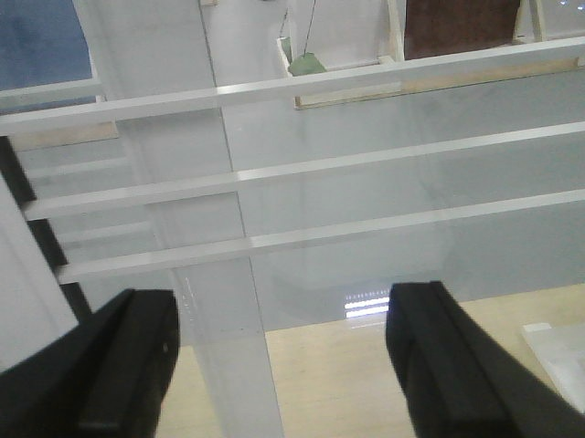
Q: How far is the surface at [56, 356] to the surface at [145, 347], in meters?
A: 0.017 m
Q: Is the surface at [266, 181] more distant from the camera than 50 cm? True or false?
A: False
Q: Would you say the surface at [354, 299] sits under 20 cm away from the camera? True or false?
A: False
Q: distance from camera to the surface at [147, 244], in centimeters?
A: 36.0 cm
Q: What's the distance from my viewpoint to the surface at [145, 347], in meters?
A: 0.094 m
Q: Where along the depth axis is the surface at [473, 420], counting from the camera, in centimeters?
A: 7.3 cm
